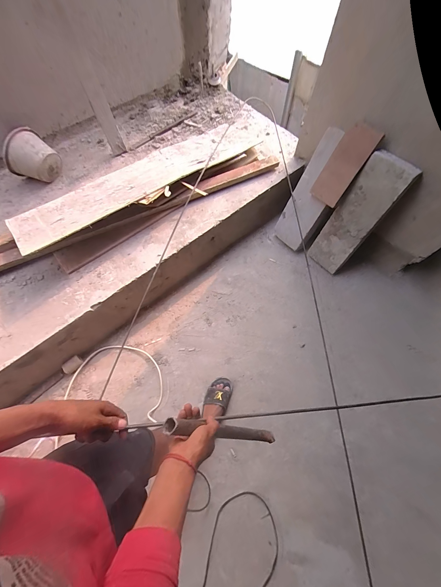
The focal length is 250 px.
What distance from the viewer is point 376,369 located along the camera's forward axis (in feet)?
3.920

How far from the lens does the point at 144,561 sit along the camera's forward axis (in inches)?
12.25

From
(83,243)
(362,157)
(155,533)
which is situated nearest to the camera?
(155,533)

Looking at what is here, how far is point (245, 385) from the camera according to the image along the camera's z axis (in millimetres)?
1207

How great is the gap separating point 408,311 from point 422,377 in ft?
1.209

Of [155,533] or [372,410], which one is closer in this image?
[155,533]

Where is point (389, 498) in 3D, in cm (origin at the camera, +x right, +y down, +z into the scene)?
(70.0, 85.0, 103.2)

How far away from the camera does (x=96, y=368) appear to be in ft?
4.002

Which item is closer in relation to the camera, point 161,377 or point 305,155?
point 161,377

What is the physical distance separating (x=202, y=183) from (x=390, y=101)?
0.807 meters

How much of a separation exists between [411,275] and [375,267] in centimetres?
25.9

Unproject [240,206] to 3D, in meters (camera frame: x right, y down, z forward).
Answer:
(0.107, -0.457, 1.299)

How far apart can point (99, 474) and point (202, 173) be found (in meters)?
1.218

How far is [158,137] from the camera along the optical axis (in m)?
1.479

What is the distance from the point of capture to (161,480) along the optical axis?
407 mm

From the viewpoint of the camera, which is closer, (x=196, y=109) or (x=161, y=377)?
(x=161, y=377)

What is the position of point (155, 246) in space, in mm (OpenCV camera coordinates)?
(-316, -231, 1214)

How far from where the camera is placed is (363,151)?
1.029 metres

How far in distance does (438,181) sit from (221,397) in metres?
1.245

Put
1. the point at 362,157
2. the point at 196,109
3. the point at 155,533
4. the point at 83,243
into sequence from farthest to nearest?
the point at 196,109 > the point at 83,243 > the point at 362,157 > the point at 155,533

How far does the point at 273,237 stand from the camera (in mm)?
1523

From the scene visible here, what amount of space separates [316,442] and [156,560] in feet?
3.246

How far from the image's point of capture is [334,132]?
3.528 feet
